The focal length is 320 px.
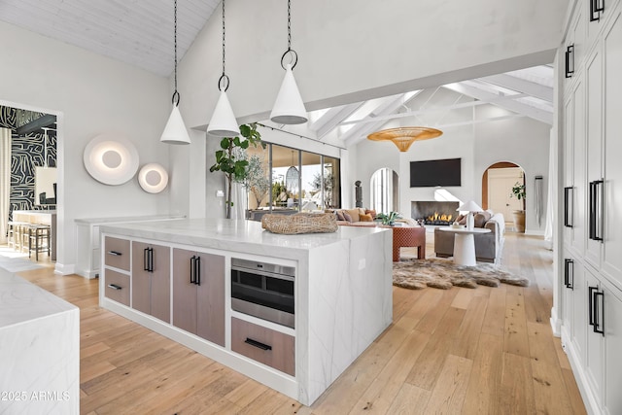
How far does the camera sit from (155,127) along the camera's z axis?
5.26 m

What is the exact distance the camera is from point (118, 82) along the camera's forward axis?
4.77m

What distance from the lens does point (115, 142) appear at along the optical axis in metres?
4.68

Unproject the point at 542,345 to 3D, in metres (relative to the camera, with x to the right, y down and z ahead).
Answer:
(1.70, 1.01, 2.37)

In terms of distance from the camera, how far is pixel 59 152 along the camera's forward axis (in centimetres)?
428

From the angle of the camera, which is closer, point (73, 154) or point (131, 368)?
point (131, 368)

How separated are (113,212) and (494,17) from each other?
17.1 feet

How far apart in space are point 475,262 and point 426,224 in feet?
18.1

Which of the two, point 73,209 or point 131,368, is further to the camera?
point 73,209

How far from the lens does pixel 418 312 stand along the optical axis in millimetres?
3027

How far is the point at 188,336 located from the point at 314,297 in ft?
3.88

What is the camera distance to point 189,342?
7.57 ft

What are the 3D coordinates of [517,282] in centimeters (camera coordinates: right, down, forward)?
(256, 93, 399)

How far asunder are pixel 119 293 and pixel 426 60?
3553 mm

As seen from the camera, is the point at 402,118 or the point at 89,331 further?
the point at 402,118

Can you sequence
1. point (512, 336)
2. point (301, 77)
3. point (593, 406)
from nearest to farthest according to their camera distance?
point (593, 406) < point (512, 336) < point (301, 77)

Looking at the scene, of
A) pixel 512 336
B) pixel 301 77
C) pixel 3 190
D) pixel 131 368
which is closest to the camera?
pixel 131 368

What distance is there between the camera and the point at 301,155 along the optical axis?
896cm

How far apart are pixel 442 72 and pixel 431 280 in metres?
2.48

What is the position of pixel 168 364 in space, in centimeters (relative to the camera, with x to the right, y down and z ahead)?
(-93, 102, 210)

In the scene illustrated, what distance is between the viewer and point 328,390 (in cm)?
181

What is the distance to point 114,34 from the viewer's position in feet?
14.3

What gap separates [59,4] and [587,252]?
5.60 meters
